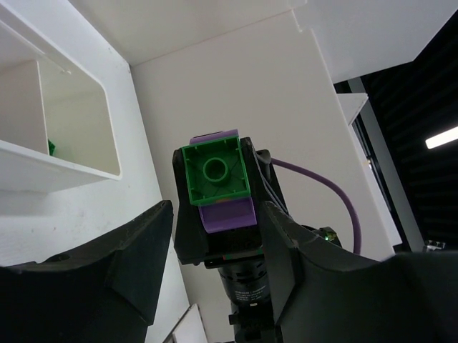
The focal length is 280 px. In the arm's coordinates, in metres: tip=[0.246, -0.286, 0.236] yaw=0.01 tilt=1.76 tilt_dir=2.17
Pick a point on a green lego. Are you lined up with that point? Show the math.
Green lego: pixel (217, 178)
Spot straight below the gripper: (219, 205)
Offset right in the image ≈ -0.012 m
Offset up in the image ≈ 0.013 m
Image right, in the arm's axes = (cos(yaw), sin(yaw)) = (cos(0.01), sin(0.01)) = (1.000, 0.010)
Image up, in the arm's axes = (-sin(yaw), cos(yaw)) = (-0.010, 1.000)
Move = offset right × image right + offset up × image up = -0.012 × (1.000, 0.010) + 0.013 × (-0.010, 1.000) = (-0.012, 0.013) m
Goal = tip + move = (0.246, -0.286) + (-0.012, 0.013) = (0.234, -0.273) m
Length of the move = √((-0.012)² + 0.013²) = 0.018 m
Lined up (within 0.02 m)? 0.018 < 0.02, so yes
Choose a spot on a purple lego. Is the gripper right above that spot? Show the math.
Purple lego: pixel (220, 217)
Spot straight below the gripper: (219, 205)
Offset right in the image ≈ 0.013 m
Offset up in the image ≈ 0.016 m (measured parallel to the ground, though from here the point appears below the landing spot)
Image right, in the arm's axes = (cos(yaw), sin(yaw)) = (cos(0.01), sin(0.01)) = (1.000, 0.010)
Image up, in the arm's axes = (-sin(yaw), cos(yaw)) = (-0.010, 1.000)
Move = offset right × image right + offset up × image up = 0.013 × (1.000, 0.010) + 0.016 × (-0.010, 1.000) = (0.013, 0.016) m
Goal = tip + move = (0.246, -0.286) + (0.013, 0.016) = (0.259, -0.270) m
Length of the move = √(0.013² + 0.016²) = 0.021 m
Lined up (within 0.02 m)? 0.021 ≥ 0.02, so no
